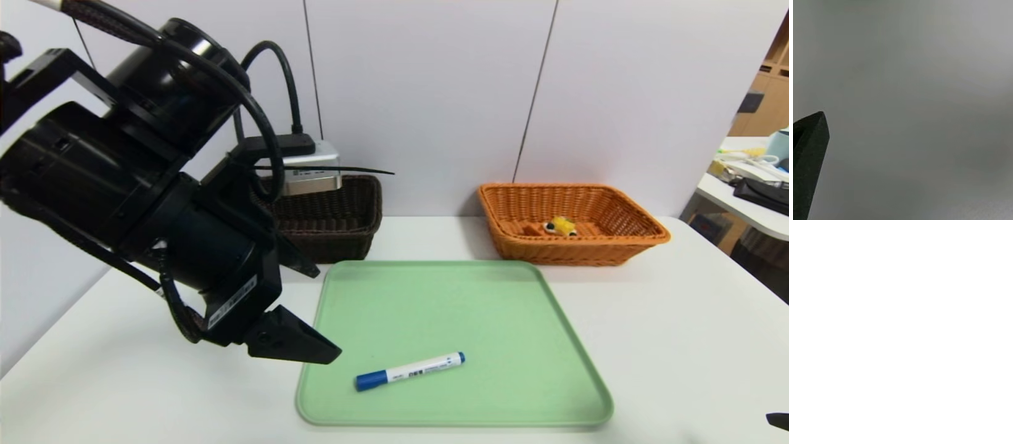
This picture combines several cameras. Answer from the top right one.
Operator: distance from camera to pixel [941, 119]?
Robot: 20.2 centimetres
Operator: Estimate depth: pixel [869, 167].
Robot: 20.3 centimetres
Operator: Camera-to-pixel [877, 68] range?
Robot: 20.6 centimetres
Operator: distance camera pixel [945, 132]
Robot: 20.1 centimetres
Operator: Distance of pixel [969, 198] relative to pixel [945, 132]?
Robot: 3.4 centimetres
